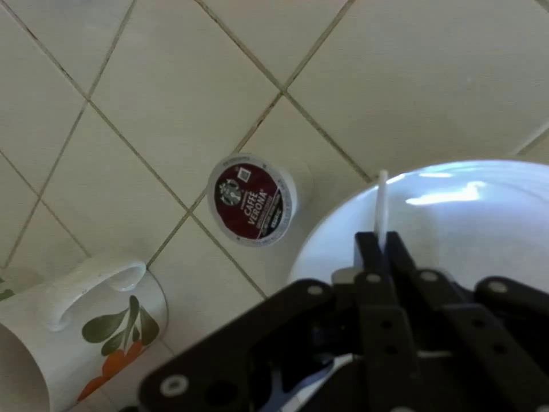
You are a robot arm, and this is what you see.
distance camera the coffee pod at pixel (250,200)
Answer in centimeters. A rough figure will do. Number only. 22
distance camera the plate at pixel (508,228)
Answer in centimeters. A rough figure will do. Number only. 20
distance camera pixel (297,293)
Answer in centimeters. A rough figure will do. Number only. 12
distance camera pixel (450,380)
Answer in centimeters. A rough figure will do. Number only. 9
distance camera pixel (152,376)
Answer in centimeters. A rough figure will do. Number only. 9
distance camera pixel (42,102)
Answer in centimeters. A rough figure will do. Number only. 34
